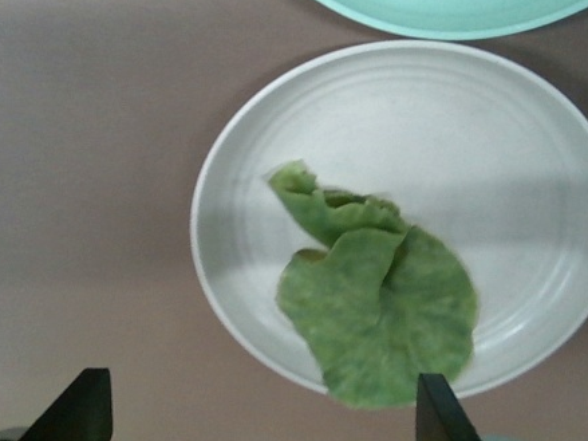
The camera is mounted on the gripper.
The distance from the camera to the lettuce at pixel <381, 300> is 271 millimetres.
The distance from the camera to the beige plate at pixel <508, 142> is 230 millimetres.
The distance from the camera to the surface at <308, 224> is 259 millimetres.
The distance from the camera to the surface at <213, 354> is 328 millimetres.
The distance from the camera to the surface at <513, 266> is 263 millimetres.
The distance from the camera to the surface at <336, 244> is 251 millimetres.
